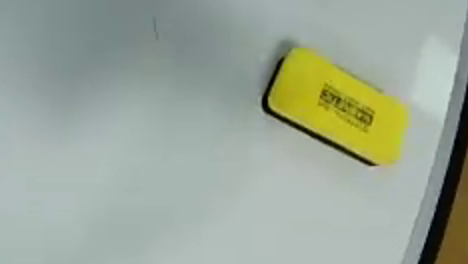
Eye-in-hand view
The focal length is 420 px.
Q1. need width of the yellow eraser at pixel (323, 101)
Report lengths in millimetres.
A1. 52 mm

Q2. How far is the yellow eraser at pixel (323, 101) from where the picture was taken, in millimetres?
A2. 295 mm

